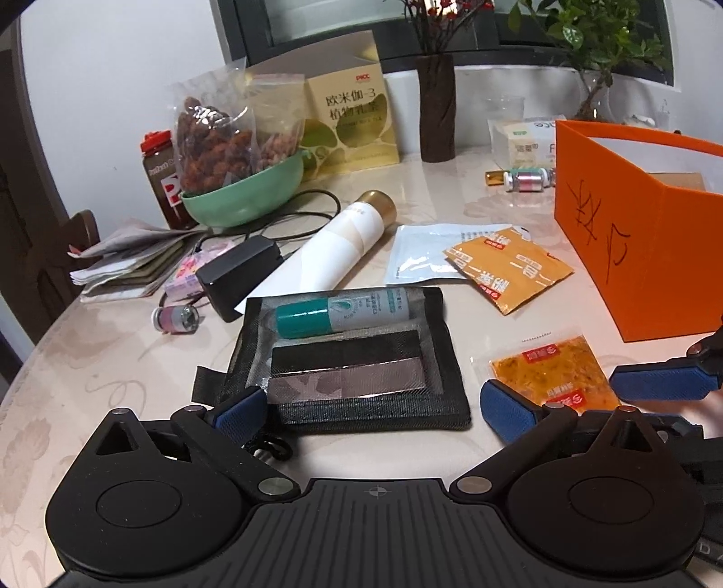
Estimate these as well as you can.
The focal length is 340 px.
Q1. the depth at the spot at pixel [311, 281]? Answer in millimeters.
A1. Roughly 236 mm.

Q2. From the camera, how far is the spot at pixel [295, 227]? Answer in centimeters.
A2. Roughly 36.9 cm.

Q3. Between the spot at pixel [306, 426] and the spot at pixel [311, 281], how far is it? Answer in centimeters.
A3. Roughly 11.6 cm.

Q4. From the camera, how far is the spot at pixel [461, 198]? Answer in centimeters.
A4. Roughly 34.8 cm.

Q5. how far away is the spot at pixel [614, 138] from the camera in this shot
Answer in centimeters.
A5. Roughly 21.7 cm.

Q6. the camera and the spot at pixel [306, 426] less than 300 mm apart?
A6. Yes.

